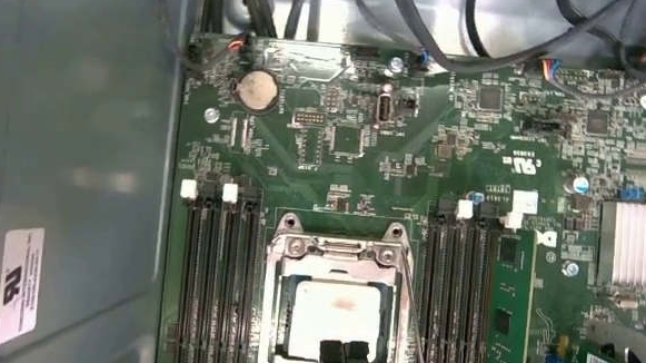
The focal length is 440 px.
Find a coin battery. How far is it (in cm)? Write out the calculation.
Position in the image: (257, 89)
Edge pixels: (244, 76), (272, 104)
Size in the image = √((272 − 244)² + (104 − 76)²) = 40 px
Real size ≈ 2.0 cm
Distance from the camera = focal length × real size / size in the image = 440 × 2.0 / 40 = 22.0 cm
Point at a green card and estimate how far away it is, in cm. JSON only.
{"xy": [512, 319], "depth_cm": 20.5}
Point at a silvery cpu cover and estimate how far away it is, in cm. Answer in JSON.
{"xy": [340, 248], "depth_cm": 22.4}
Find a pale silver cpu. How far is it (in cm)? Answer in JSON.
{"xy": [334, 321], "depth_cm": 22.0}
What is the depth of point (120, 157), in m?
0.175
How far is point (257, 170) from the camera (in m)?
0.231
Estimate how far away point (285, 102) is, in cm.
23.3
